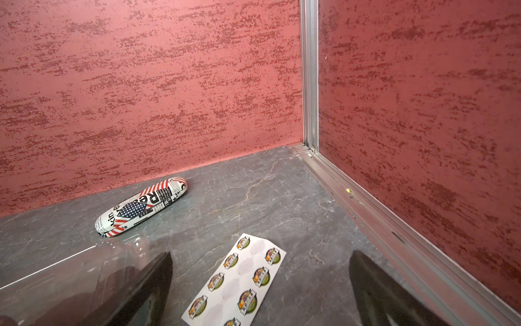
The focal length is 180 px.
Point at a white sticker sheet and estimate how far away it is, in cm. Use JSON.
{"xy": [240, 282], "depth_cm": 22.0}
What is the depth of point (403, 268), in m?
0.21
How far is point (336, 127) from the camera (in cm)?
44.7
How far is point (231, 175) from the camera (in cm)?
43.3
